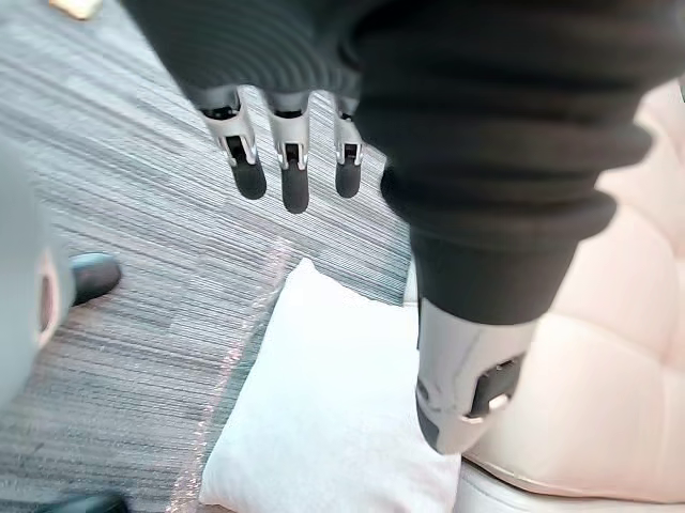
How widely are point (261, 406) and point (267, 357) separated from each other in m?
0.071

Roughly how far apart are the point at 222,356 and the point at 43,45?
594mm

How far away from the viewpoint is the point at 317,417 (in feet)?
1.331

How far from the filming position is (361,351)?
0.414 meters

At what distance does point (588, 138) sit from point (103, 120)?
716 millimetres

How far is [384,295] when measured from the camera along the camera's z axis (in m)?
0.758

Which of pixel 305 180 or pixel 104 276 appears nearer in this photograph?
pixel 305 180

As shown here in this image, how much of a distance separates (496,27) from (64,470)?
0.694 m

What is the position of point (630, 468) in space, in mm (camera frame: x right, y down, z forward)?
(345, 252, 398)

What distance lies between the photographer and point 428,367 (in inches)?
3.26

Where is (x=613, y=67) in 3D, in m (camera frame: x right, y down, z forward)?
(0.034, -0.026, 0.042)

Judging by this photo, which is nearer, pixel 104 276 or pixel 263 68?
pixel 263 68

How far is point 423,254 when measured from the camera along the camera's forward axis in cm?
6.7

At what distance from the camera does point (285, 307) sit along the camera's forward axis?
540mm

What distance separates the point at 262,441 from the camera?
1.451 feet

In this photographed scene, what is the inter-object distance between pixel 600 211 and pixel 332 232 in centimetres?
66.6

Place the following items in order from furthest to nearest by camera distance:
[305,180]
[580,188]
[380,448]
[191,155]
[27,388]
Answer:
[191,155] → [27,388] → [380,448] → [305,180] → [580,188]

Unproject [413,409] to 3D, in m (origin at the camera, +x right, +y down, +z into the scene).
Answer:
(0.069, 0.162, 0.364)

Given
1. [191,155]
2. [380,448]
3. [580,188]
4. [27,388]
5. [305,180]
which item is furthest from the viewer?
[191,155]

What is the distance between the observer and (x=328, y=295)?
511 millimetres

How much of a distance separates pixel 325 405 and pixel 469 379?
36.6cm

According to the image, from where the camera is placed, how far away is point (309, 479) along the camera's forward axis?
0.387 metres

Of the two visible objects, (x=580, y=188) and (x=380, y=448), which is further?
(x=380, y=448)
